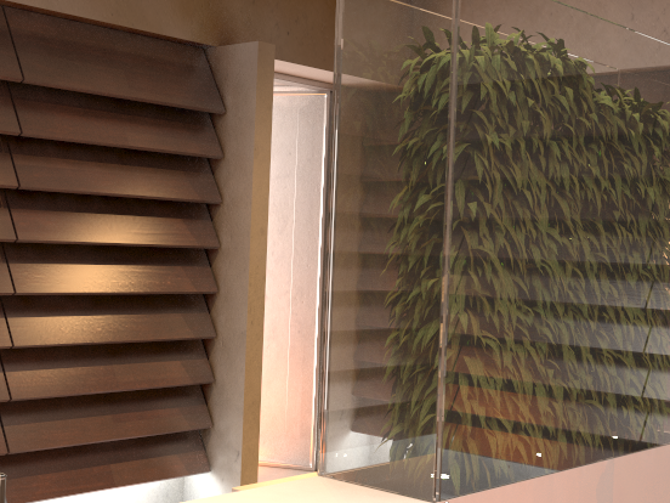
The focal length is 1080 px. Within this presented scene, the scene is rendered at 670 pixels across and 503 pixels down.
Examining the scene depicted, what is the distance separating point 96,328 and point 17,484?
638mm

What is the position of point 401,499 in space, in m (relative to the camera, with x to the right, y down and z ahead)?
(0.15, 0.56, 2.42)

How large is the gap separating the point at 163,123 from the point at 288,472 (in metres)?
2.08

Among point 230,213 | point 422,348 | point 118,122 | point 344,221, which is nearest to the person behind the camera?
point 422,348

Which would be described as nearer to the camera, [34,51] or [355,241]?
[355,241]

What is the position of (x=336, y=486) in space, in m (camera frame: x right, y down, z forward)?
(0.00, 0.55, 2.52)

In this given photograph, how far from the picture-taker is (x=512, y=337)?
2.62 meters

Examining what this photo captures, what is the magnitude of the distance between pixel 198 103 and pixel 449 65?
2.19m

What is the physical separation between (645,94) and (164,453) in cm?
242

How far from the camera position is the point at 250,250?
4.43 metres

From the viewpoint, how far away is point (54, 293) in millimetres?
3923

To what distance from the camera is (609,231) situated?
9.75 ft

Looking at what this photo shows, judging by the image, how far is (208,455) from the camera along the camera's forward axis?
456cm

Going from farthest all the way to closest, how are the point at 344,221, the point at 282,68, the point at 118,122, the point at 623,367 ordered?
the point at 282,68 → the point at 118,122 → the point at 623,367 → the point at 344,221

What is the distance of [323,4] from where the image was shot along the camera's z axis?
16.7 ft

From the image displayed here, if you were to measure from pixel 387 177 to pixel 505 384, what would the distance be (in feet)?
1.89

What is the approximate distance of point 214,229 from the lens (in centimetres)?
457

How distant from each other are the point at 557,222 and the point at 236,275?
1.98 m

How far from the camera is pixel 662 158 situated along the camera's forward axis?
3.20 m

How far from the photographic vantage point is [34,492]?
3903 millimetres

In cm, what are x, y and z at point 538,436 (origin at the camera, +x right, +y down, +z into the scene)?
(51, 46, 272)

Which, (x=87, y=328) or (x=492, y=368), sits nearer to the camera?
(x=492, y=368)
